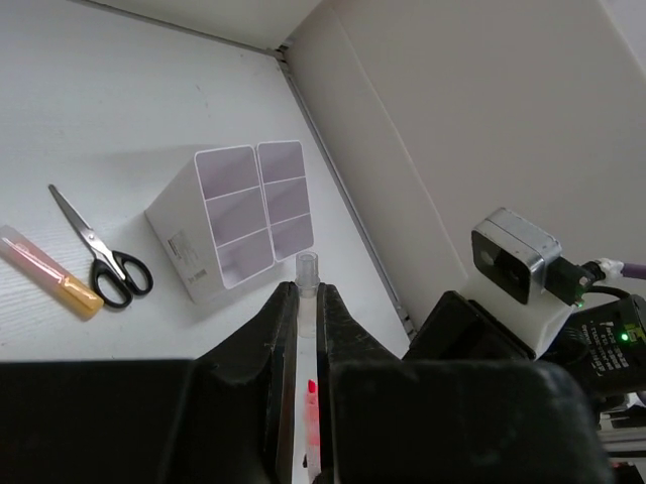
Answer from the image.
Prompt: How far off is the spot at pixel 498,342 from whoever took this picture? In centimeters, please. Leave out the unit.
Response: 22.3

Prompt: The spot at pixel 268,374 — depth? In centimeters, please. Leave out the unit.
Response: 6.7

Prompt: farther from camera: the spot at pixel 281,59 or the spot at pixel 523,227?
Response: spot at pixel 281,59

